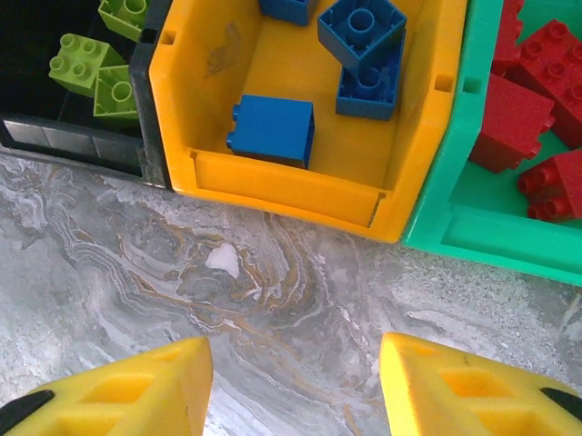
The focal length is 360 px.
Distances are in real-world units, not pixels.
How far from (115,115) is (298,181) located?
12.0cm

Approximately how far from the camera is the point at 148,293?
0.21 m

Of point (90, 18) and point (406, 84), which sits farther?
point (90, 18)

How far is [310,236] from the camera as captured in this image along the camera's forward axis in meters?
0.21

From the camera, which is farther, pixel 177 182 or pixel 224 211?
pixel 224 211

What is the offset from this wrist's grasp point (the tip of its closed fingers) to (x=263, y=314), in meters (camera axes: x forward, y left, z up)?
(0.111, 0.018, -0.020)

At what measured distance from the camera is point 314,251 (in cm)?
20.7

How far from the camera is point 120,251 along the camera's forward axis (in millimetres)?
221

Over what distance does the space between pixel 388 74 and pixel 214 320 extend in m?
0.17

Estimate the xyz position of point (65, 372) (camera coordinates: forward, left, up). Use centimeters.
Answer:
(21.2, 13.7, -9.3)

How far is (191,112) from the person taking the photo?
0.557ft

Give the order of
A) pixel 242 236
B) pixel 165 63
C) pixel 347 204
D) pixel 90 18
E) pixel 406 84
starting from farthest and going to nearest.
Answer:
1. pixel 90 18
2. pixel 242 236
3. pixel 406 84
4. pixel 347 204
5. pixel 165 63

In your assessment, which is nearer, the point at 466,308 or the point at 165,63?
the point at 165,63

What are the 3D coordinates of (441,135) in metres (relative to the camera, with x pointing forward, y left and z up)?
(0.135, -0.057, 0.032)

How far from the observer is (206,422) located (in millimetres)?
198

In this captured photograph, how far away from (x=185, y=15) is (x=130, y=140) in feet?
0.22

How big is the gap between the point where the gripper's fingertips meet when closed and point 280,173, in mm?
95

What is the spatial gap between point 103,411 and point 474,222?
0.15m

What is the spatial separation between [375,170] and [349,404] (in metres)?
0.13

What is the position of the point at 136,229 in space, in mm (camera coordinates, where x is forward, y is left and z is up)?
(222, 97, -7)

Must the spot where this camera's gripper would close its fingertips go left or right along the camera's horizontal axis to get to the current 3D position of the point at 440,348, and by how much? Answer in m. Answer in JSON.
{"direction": "right", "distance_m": 0.033}

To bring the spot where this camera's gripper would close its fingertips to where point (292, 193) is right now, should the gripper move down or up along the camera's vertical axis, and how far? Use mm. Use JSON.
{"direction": "up", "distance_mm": 48}

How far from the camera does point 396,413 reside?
8.2cm

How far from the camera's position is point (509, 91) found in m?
0.17

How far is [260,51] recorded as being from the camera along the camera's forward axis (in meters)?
0.23

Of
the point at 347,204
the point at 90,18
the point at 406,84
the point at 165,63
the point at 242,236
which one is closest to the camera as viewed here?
the point at 165,63

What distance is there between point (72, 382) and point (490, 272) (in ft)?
0.65
